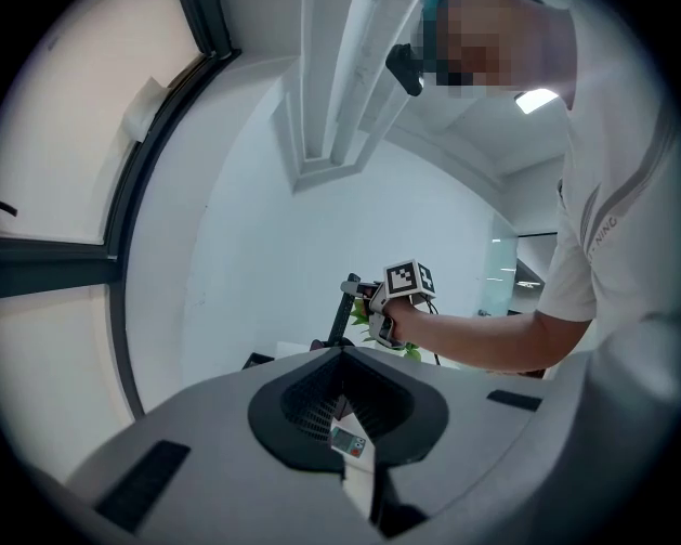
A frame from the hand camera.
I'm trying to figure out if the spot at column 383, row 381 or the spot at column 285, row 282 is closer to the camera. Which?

The spot at column 383, row 381.

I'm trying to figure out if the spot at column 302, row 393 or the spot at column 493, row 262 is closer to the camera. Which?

The spot at column 302, row 393.

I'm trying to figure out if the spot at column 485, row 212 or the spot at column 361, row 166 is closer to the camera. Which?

The spot at column 361, row 166.

